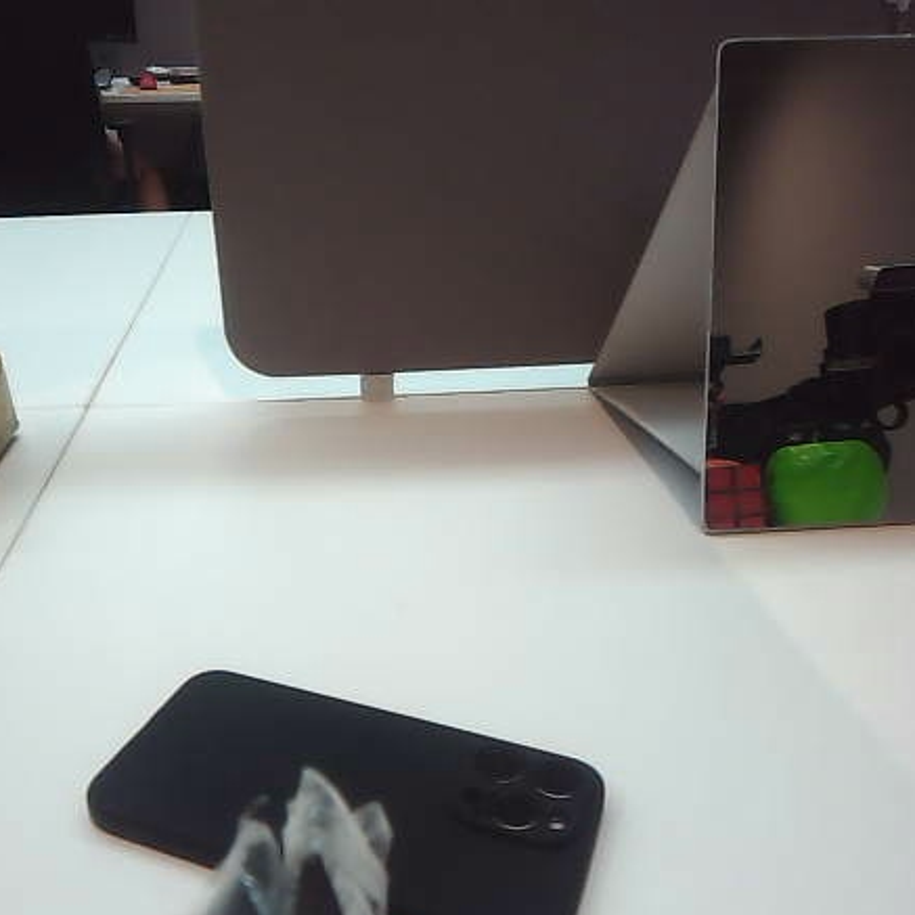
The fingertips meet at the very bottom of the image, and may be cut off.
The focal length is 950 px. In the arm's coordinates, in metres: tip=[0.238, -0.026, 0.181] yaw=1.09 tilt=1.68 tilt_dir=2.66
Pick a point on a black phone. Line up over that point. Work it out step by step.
Black phone: pixel (359, 794)
Where the gripper would land: below the picture
Gap right in the picture ≈ -0.006 m
Gap up in the picture ≈ 0.178 m
Picture right, in the arm's axes = (cos(yaw), sin(yaw)) = (cos(1.09), sin(1.09)) = (0.462, 0.887)
Picture up, in the arm's axes = (-sin(yaw), cos(yaw)) = (-0.887, 0.462)
Move = gap right × picture right + gap up × picture up = -0.006 × (0.462, 0.887) + 0.178 × (-0.887, 0.462) = (-0.161, 0.077) m
New position = tip + move = (0.238, -0.026) + (-0.161, 0.077) = (0.077, 0.051) m
Distance to move = √((-0.161)² + 0.077²) = 0.178 m
Lined up before the move (within 0.02 m)? 0.178 ≥ 0.02, so no
